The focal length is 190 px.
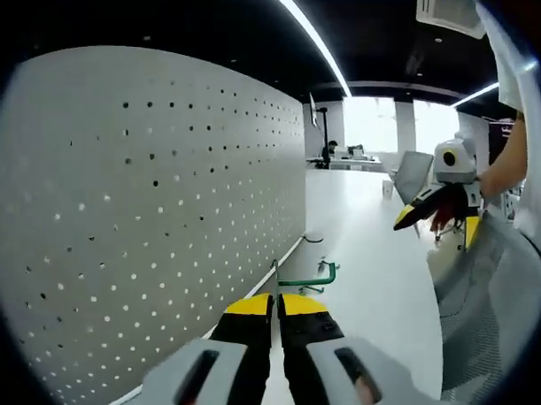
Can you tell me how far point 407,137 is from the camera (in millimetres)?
4277

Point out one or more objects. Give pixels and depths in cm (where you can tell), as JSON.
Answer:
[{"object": "table", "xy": [376, 264], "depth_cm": 36.1}, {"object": "pegboard", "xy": [146, 220], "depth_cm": 14.9}, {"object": "green hook", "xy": [308, 282]}]

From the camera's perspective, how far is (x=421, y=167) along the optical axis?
0.854 metres

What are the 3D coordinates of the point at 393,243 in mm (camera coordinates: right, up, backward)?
(344, -113, -433)

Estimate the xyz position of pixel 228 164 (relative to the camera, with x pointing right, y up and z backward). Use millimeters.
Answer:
(-55, 50, -243)

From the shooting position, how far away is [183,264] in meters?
0.190

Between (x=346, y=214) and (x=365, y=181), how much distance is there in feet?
2.469

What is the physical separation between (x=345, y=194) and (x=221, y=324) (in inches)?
39.10

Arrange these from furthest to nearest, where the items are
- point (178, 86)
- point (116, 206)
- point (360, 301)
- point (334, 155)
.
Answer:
point (334, 155), point (360, 301), point (178, 86), point (116, 206)

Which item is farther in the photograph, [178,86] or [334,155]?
[334,155]

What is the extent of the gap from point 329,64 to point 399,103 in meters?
3.270

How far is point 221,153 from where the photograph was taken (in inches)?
8.97

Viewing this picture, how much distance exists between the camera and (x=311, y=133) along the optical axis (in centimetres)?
499.9

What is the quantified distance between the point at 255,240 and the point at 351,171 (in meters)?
1.694

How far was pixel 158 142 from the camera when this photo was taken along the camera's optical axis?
0.493 ft

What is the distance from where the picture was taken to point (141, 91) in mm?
120

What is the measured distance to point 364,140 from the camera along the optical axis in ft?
15.865

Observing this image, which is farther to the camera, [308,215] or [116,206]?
[308,215]
